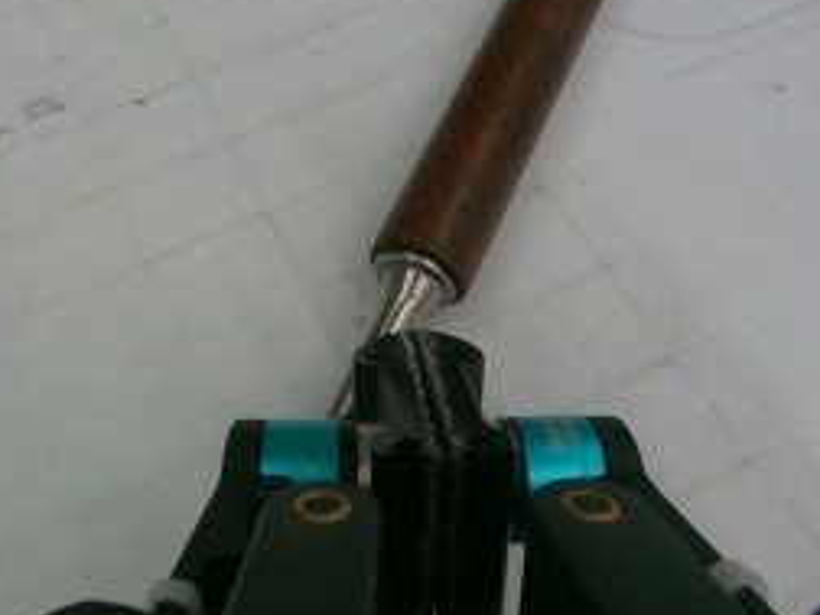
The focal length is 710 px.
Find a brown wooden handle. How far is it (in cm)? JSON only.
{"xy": [460, 187], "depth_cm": 10.0}
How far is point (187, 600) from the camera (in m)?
0.066
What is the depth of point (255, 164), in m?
0.137
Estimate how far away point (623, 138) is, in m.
0.136
